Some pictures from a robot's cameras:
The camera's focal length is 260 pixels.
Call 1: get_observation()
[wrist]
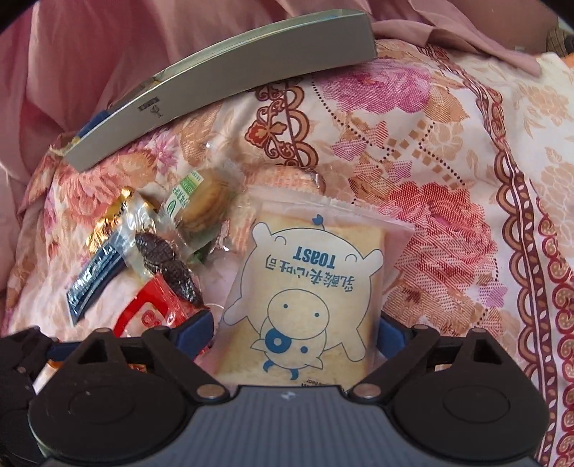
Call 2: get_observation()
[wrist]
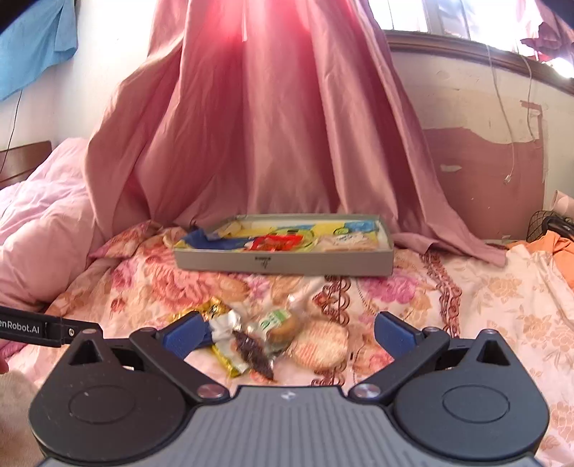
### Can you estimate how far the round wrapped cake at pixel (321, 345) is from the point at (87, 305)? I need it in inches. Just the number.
18.9

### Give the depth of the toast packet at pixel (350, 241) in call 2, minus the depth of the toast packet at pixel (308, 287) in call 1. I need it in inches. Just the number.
10.3

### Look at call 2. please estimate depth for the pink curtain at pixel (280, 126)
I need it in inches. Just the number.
22.5

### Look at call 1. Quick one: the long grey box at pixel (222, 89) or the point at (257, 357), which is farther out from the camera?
long grey box at pixel (222, 89)

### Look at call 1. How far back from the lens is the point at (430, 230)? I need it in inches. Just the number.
5.9

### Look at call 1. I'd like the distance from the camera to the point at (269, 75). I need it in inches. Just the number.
6.3

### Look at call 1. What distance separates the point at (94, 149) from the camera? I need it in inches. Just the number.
8.4

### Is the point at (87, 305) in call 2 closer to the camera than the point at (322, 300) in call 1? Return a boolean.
False

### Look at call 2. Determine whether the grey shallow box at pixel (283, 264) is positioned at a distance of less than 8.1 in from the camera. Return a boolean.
False

